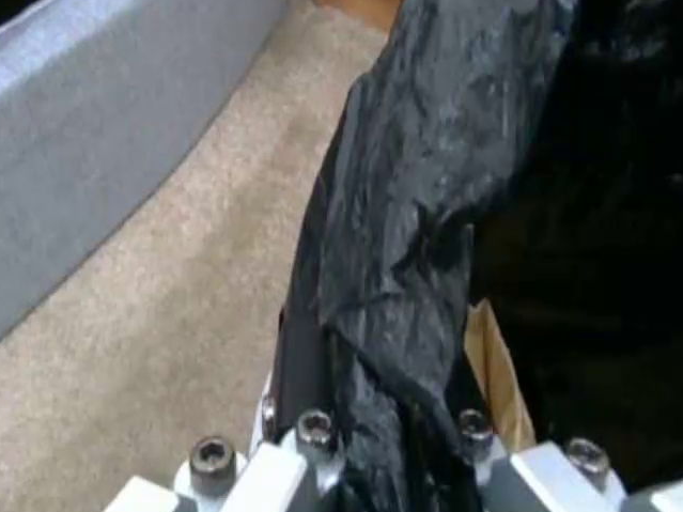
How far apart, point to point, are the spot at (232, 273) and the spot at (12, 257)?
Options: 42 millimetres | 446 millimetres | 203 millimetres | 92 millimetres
203 millimetres
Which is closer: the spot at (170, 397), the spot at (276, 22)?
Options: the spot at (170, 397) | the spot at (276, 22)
the spot at (170, 397)
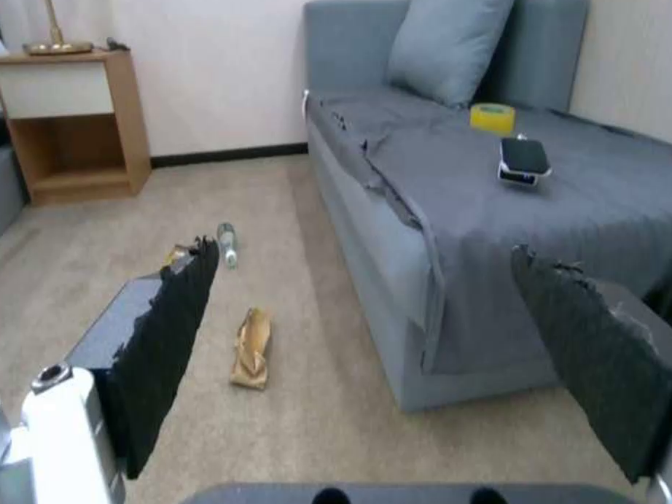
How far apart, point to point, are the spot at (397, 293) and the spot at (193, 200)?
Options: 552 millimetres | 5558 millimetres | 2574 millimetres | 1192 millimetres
1192 millimetres
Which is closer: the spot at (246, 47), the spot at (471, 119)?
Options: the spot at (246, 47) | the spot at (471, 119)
the spot at (471, 119)
